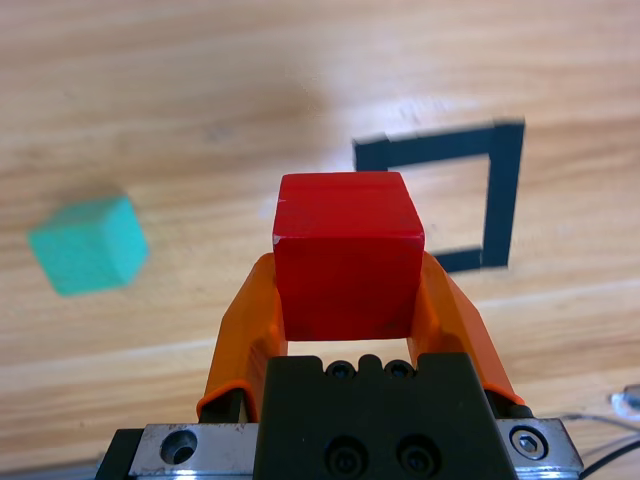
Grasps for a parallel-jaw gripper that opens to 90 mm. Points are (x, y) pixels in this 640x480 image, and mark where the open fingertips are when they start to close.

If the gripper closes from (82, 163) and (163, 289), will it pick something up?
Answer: Yes

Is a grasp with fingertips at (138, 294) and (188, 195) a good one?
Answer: No

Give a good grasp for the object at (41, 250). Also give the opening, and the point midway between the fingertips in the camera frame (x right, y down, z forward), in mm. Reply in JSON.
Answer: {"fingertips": [[64, 178], [142, 287]], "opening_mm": 79, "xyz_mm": [-128, -4, 234]}

